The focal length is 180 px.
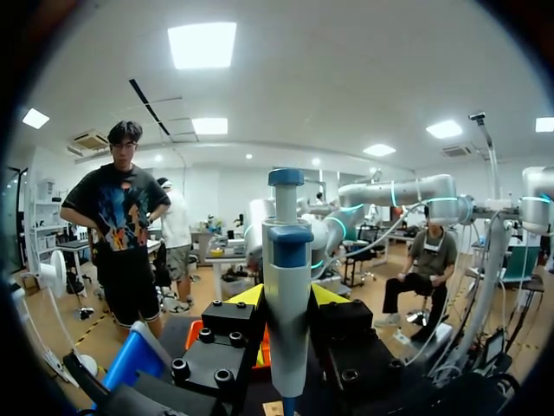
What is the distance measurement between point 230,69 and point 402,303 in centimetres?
349.5

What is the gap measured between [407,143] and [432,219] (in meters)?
3.77

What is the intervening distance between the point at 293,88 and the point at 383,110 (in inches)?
54.10

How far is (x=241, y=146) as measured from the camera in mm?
3593

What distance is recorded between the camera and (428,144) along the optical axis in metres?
2.90

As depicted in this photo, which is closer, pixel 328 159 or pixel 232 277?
pixel 232 277

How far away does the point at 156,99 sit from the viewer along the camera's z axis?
154.4cm

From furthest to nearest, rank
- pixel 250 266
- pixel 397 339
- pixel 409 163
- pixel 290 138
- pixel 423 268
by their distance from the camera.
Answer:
pixel 409 163 → pixel 290 138 → pixel 423 268 → pixel 397 339 → pixel 250 266

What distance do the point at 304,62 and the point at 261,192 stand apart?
163.89 inches

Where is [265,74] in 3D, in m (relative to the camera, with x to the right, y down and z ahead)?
(-0.217, -1.530, 1.543)

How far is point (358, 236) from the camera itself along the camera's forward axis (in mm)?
3150

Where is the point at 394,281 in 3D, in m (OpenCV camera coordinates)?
(1.063, 0.629, 1.495)

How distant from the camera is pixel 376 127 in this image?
8.929ft

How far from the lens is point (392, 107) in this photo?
6.371 ft

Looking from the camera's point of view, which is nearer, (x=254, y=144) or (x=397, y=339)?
(x=397, y=339)

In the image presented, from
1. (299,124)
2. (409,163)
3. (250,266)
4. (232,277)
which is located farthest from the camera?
(409,163)

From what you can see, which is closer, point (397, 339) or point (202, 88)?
point (397, 339)

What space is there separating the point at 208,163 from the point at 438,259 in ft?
17.42

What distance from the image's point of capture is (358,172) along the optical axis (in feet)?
19.64

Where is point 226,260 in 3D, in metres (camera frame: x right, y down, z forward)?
(-0.545, 0.402, 1.607)

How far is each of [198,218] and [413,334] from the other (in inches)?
203.05

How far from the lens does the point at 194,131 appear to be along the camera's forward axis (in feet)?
9.09

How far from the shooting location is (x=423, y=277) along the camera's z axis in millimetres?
1387
